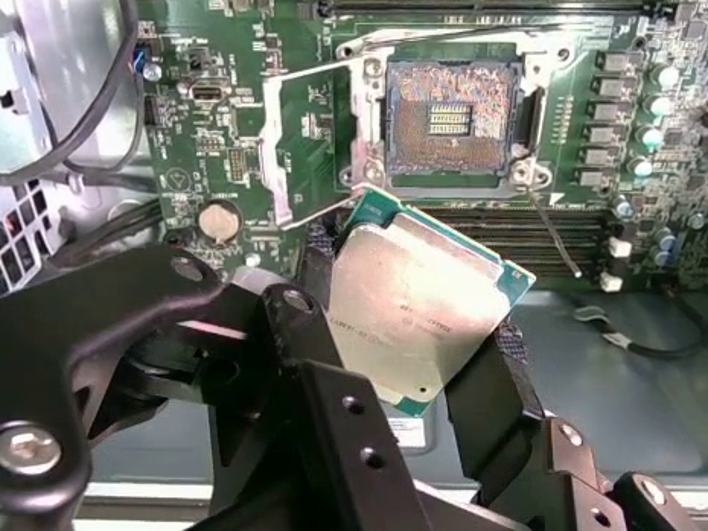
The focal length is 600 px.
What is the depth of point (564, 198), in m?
0.30
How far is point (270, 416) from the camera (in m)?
0.10
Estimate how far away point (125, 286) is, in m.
0.09
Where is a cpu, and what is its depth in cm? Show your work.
Location: (411, 303)
Endpoints: (333, 267), (477, 348)
Span in the image = √((477 − 333)² + (348 − 267)²) = 165 px
Physical span ≈ 4.2 cm
Depth = focal length × physical span / span in the image = 600 × 4.2 / 165 = 15.3 cm
